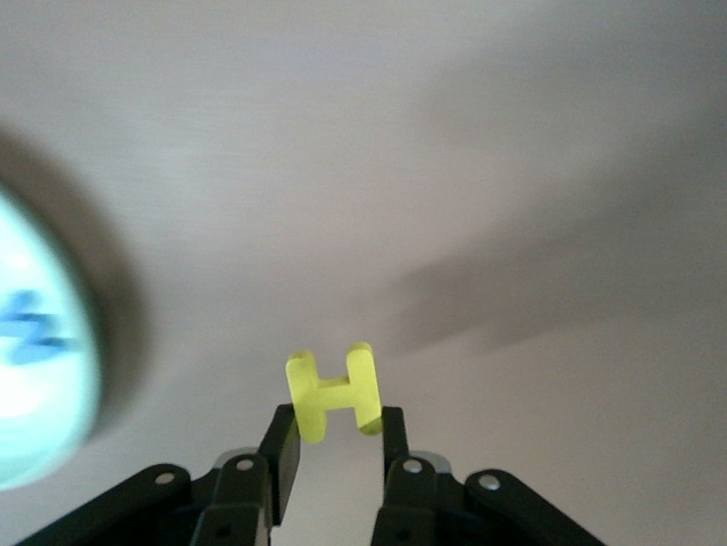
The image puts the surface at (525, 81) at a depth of one hundred seventy-two millimetres.
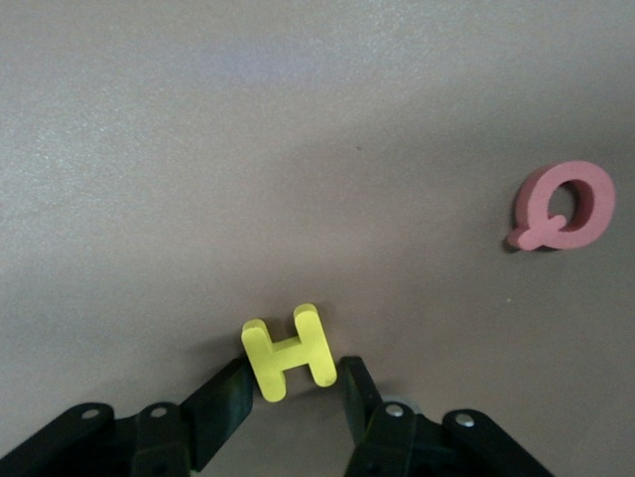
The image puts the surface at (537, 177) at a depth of one hundred thirty-six millimetres.
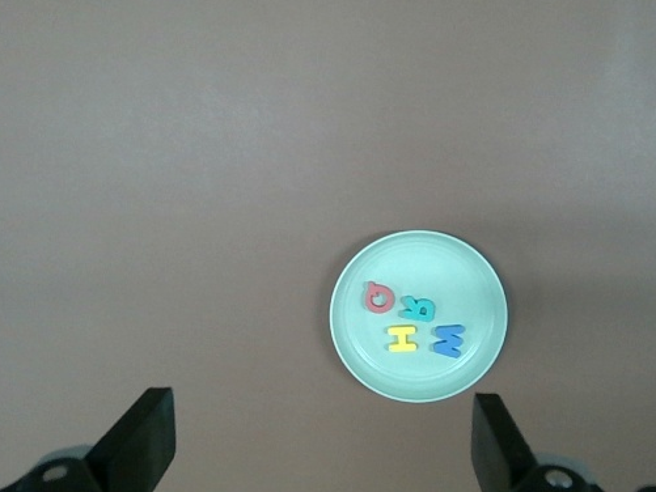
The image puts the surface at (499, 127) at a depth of five hundred fifty-seven millimetres.
